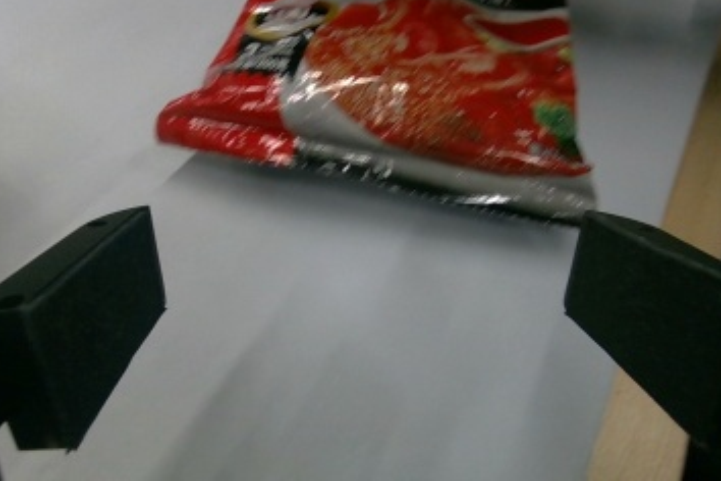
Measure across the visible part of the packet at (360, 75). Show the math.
Physical span ≈ 13.5 cm
Edges: (218, 53), (576, 110)
Span in the image = √((576 − 218)² + (110 − 53)²) = 363 px
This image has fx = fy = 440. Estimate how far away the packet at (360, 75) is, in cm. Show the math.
Distance from the camera = focal length × physical span ÷ span in the image = 440 × 13.5 ÷ 363 = 16.4 cm
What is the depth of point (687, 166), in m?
0.19
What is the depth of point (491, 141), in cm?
14.7
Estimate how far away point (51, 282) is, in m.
0.07
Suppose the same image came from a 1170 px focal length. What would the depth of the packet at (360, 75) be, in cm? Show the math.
Distance from the camera = focal length × physical span ÷ span in the image = 1170 × 13.5 ÷ 363 = 43.5 cm
